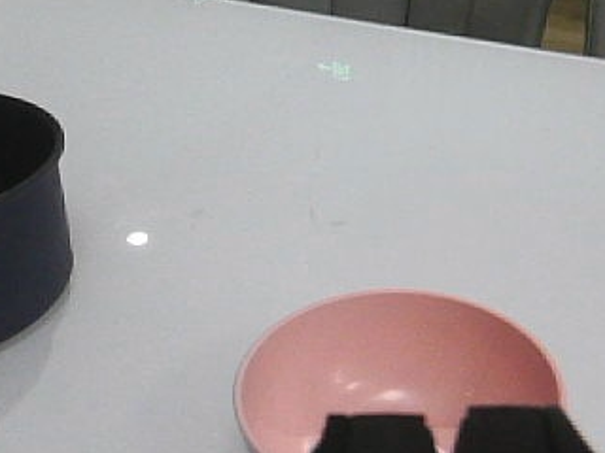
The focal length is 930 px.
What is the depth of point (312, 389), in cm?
42.2
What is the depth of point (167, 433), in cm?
43.1
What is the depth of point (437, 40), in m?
0.925
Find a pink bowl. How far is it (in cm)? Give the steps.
Pixel: (384, 352)
Opposite edges: (237, 407), (551, 358)
Size in the image = sqrt((551 - 237)^2 + (407 - 358)^2) = 318 px
Actual size: about 13.5 cm
Depth = focal length * actual size / size in the image = 930 * 13.5 / 318 = 39.5 cm
